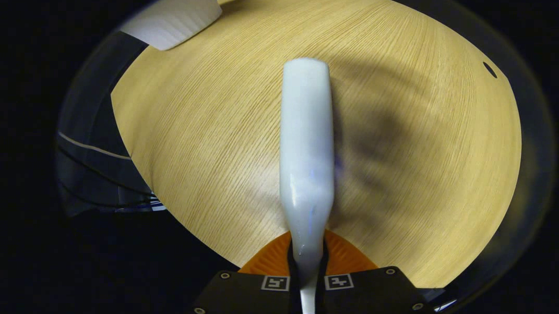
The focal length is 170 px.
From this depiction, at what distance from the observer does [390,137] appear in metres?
0.137

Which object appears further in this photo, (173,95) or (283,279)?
(173,95)

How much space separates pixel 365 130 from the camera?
0.143 m

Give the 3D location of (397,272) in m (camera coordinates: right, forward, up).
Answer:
(0.060, 0.052, -0.066)

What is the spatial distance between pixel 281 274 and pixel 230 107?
0.570 feet

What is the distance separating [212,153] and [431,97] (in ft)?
0.826

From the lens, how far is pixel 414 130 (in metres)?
0.130

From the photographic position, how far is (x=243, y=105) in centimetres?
16.8

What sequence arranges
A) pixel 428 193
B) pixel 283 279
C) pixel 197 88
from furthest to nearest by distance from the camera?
1. pixel 197 88
2. pixel 428 193
3. pixel 283 279

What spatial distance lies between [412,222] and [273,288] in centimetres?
15.8

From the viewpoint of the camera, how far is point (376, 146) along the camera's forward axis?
14.0cm

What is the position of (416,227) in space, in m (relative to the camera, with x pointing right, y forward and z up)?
(0.144, 0.124, -0.081)

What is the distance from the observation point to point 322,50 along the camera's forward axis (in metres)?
0.154

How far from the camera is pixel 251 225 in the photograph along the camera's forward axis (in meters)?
0.164

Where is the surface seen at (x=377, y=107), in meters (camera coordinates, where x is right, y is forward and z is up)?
(0.092, 0.140, 0.057)

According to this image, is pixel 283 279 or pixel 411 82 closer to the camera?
pixel 283 279

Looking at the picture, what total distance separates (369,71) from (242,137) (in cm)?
15.2

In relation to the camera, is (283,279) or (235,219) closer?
(283,279)

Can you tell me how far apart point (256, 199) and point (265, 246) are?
0.063 m

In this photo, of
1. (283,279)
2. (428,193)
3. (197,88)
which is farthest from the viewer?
(197,88)

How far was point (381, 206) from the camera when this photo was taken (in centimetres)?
13.6

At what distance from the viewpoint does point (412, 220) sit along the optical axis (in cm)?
12.6

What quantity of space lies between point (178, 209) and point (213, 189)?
0.075 metres
